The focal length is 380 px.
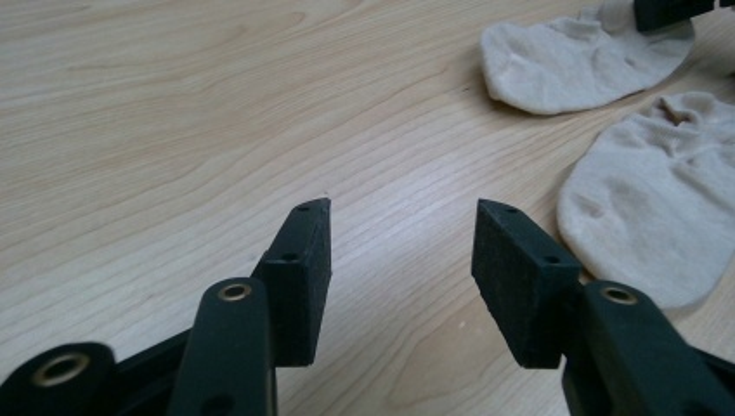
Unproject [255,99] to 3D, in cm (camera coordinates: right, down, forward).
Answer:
(-6.1, -5.9, 20.4)

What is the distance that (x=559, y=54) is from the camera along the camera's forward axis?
25.4 centimetres

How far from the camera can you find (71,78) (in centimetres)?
19.7

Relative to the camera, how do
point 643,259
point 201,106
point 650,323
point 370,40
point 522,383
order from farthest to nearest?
point 370,40 > point 201,106 > point 643,259 > point 522,383 > point 650,323

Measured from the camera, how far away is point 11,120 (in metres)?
0.177

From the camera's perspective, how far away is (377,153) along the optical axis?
0.192 m

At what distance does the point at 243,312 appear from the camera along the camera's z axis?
6.3cm

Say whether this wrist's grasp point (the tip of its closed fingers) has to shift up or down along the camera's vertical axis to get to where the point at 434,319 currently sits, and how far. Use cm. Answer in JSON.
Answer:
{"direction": "down", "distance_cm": 3.6}

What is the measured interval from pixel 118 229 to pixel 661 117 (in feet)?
1.006

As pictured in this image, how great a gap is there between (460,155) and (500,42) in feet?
0.312

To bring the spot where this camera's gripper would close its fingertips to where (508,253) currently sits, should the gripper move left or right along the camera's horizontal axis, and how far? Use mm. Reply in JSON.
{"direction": "right", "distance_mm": 22}

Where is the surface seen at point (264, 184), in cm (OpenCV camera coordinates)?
(-4.8, -1.1, 17.4)

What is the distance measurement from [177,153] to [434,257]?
0.129m

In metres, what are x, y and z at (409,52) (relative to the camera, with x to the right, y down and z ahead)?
(0.027, -0.101, 0.244)

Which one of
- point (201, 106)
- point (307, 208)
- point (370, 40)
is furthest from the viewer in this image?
point (370, 40)

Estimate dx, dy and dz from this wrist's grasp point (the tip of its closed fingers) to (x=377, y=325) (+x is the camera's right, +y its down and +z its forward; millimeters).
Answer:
(-6, 37, 30)

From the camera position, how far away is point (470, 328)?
0.482 ft

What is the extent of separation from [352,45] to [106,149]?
15.2 centimetres

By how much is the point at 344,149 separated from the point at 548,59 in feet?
0.526

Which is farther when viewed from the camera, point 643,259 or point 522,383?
point 643,259

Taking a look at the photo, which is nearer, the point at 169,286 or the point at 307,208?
the point at 307,208

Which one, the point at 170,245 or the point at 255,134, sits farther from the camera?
the point at 255,134

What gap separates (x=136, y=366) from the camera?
2.39 inches

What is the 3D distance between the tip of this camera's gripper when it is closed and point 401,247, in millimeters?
51

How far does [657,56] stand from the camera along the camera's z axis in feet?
0.854

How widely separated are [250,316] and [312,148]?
13.6cm

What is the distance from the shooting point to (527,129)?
21.5 centimetres
